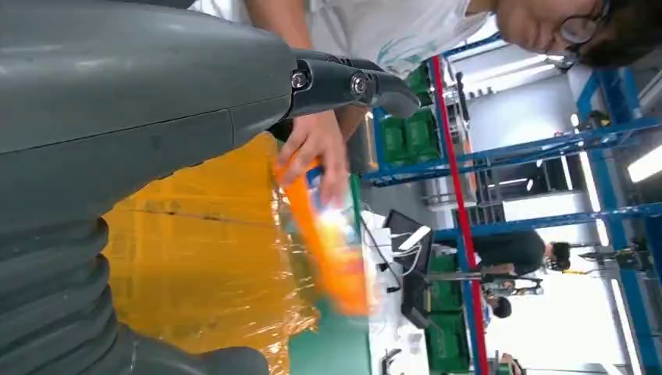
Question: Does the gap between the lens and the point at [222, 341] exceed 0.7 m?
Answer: no

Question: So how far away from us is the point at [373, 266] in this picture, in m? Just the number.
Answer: 0.763

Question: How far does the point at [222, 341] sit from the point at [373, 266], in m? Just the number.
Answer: 0.452

